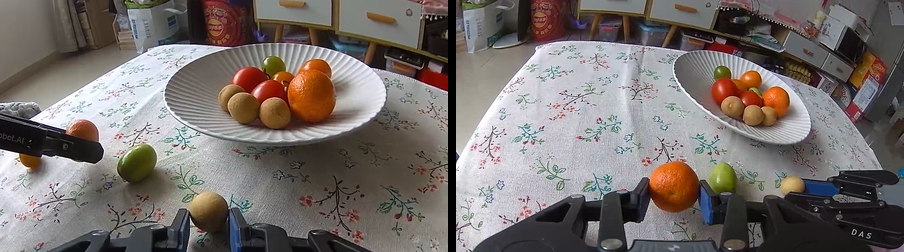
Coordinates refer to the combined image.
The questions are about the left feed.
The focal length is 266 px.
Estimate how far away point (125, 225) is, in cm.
17.9
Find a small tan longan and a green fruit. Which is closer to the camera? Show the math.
Small tan longan: pixel (209, 211), depth: about 13.4 cm
Green fruit: pixel (137, 162), depth: about 20.2 cm
Depths: 13.4 < 20.2
Closer to the camera: small tan longan
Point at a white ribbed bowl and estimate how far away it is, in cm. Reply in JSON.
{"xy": [364, 122], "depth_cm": 15.5}
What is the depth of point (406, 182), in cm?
16.6
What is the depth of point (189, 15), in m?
1.266
